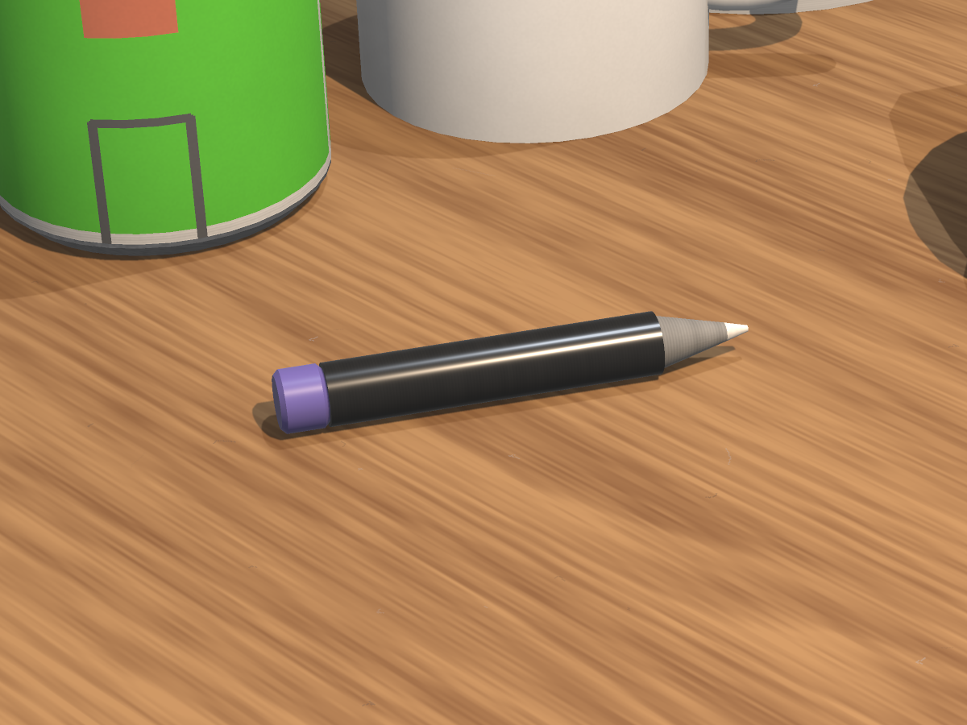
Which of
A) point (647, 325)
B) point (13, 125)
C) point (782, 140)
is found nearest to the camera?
point (647, 325)

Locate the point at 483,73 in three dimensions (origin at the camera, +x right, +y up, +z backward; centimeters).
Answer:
(0.0, 6.4, -62.8)

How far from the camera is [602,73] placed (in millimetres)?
630

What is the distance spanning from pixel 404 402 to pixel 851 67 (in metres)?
0.18

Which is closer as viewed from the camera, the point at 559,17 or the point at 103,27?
the point at 103,27

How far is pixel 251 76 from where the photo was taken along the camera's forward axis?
58.2cm

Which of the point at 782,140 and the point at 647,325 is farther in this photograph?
the point at 782,140

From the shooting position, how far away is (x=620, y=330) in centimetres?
54.2

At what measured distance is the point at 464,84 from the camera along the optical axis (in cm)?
63.1

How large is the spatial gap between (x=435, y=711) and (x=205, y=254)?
0.535ft

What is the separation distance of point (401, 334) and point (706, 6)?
0.434ft

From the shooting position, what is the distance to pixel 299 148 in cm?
60.1

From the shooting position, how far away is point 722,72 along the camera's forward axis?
662 mm

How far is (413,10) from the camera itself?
0.63 m

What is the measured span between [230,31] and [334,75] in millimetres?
96

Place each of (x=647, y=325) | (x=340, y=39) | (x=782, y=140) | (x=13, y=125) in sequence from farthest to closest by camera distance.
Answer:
(x=340, y=39) → (x=782, y=140) → (x=13, y=125) → (x=647, y=325)

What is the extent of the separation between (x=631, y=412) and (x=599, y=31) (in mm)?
118

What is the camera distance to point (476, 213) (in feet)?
2.00

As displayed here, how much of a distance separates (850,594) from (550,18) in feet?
0.60

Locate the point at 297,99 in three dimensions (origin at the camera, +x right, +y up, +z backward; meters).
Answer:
(-0.039, 0.055, -0.596)

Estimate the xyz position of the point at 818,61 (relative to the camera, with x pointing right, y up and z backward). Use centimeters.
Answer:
(7.8, 7.0, -66.5)

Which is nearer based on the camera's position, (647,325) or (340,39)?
(647,325)

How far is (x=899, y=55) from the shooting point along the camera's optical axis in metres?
0.67
